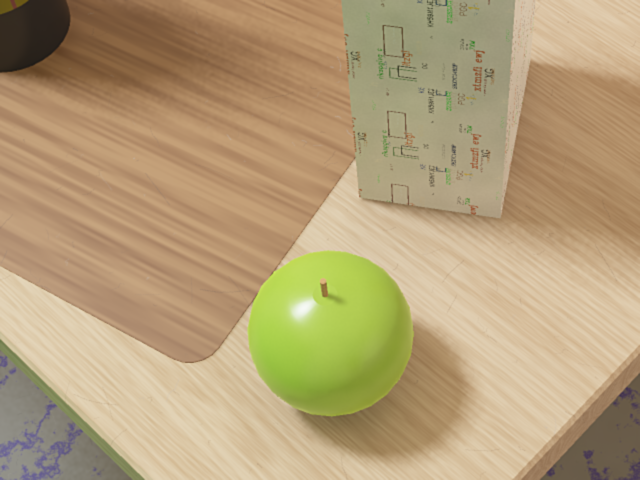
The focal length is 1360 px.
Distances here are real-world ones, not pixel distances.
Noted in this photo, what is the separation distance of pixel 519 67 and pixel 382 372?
143mm

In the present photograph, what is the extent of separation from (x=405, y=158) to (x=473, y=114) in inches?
1.81

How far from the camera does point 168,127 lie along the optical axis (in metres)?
0.64

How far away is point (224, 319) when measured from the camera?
0.58m

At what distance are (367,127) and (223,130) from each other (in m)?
0.10

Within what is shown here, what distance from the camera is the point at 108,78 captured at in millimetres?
654

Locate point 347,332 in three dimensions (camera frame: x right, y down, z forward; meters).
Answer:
(0.010, 0.035, 0.506)

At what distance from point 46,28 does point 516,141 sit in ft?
0.76

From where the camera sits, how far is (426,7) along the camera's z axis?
0.49 metres

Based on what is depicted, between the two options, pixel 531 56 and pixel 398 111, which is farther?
pixel 531 56

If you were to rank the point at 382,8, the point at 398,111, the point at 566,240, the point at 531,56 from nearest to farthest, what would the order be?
the point at 382,8 → the point at 398,111 → the point at 566,240 → the point at 531,56

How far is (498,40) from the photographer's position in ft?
1.62

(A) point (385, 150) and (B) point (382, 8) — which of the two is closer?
(B) point (382, 8)

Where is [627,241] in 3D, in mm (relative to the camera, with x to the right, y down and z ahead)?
(133, 1, 584)

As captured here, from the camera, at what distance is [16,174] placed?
24.70 inches

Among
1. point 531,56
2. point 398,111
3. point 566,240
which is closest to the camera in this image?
point 398,111

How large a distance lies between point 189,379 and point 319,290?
8.5 centimetres

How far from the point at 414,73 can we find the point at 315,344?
0.365ft

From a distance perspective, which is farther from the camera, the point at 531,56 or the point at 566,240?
the point at 531,56

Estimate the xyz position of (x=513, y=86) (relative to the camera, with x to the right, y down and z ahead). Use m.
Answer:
(0.077, -0.061, 0.541)

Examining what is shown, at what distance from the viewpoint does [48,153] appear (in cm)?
63.2

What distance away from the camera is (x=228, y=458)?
0.54 m

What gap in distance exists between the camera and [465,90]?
0.52 m
